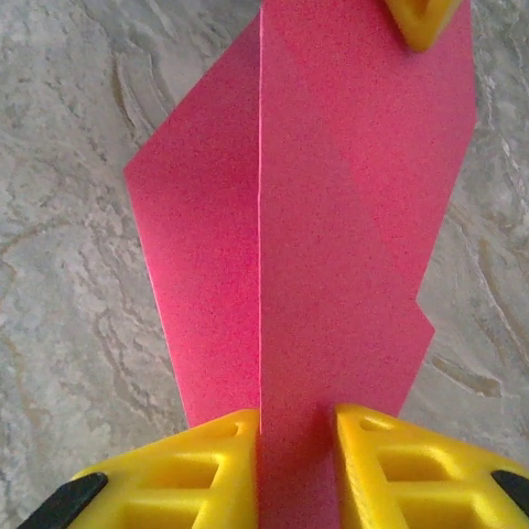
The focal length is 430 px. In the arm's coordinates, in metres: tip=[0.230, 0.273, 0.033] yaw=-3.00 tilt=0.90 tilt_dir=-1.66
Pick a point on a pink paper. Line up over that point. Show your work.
Pink paper: at (349, 142)
Going straight down, the gripper lands at: (300, 427)
Error right in the image ≈ 0.010 m
Error up in the image ≈ 0.067 m
Image right, in the arm's axes = (cos(yaw), sin(yaw)) = (cos(-3.00), sin(-3.00)) = (-0.990, -0.141)
Image up, in the arm's axes = (-sin(yaw), cos(yaw)) = (0.141, -0.990)
Move = error right · image right + error up · image up = 0.010 · (-0.990, -0.141) + 0.067 · (0.141, -0.990) = (0.000, -0.068) m
Target = tip + move = (0.230, 0.273) + (0.000, -0.068) = (0.230, 0.205) m
Length of the move = √(0.000² + (-0.068)²) = 0.068 m
Lined up before moving (within 0.02 m)? 0.068 ≥ 0.02, so no
